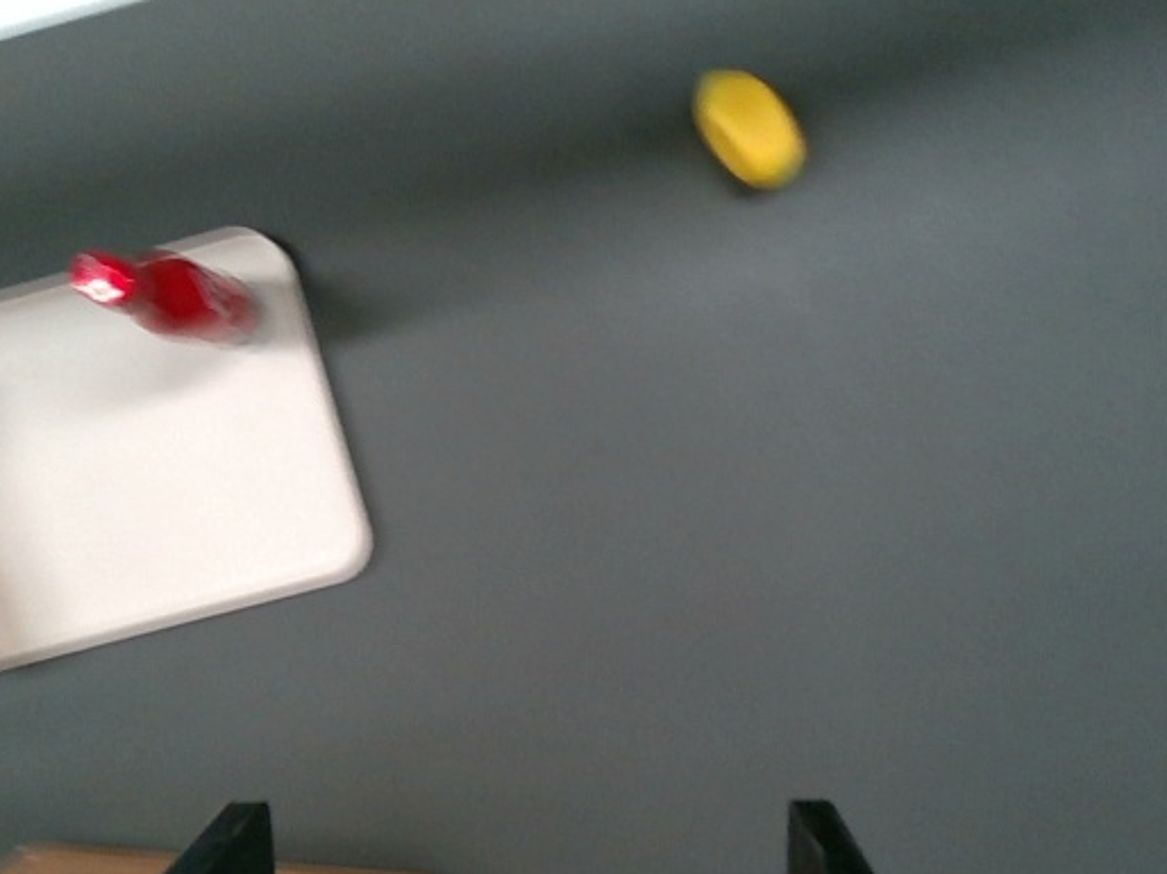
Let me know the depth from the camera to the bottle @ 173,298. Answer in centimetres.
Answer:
Relative to the camera, the bottle @ 173,298 sits at a depth of 52.0 cm.
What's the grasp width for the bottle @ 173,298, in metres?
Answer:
The width of the bottle @ 173,298 is 0.049 m.
